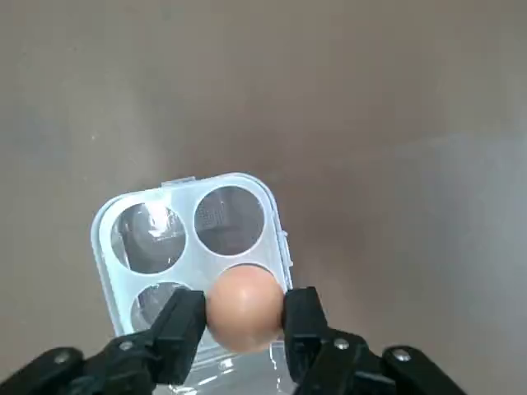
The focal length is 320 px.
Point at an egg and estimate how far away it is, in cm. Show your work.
Position in the image: (244, 307)
Endpoints: (245, 264), (245, 351)
Apparent span = 351 - 264 = 87 px
True span ≈ 3.4 cm
Depth = focal length * true span / apparent span = 320 * 3.4 / 87 = 12.5 cm
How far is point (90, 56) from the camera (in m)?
0.19
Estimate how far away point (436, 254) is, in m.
0.24
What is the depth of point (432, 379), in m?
0.08
